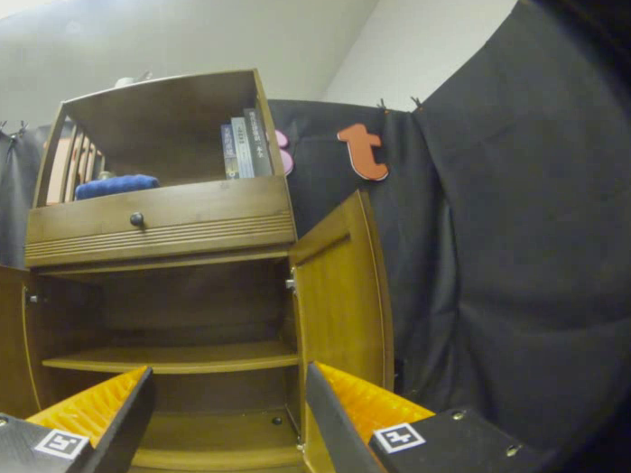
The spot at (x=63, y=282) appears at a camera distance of 500 mm.
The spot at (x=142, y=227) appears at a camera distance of 456 mm.
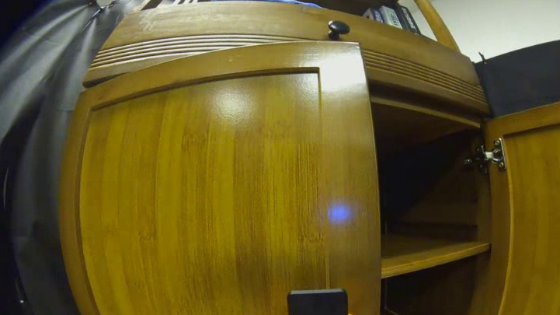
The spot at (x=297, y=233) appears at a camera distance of 142 mm.
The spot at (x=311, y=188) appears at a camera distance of 149 mm.
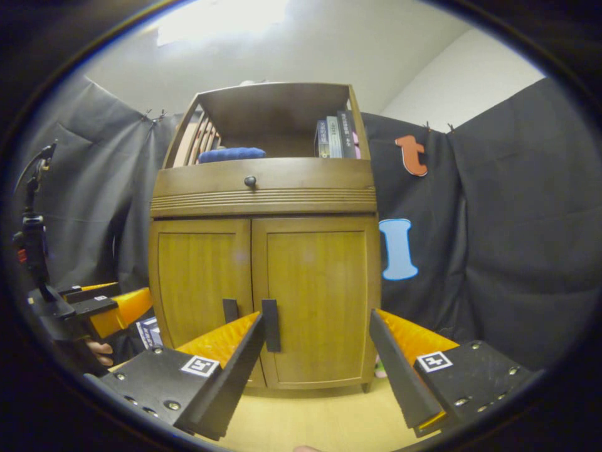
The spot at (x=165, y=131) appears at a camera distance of 804 mm.
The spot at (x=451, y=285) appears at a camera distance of 777 mm.
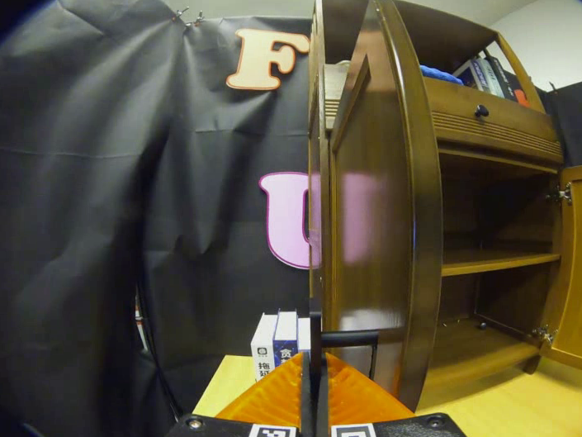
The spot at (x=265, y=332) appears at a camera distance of 380 mm.
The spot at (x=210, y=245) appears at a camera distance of 674 mm.
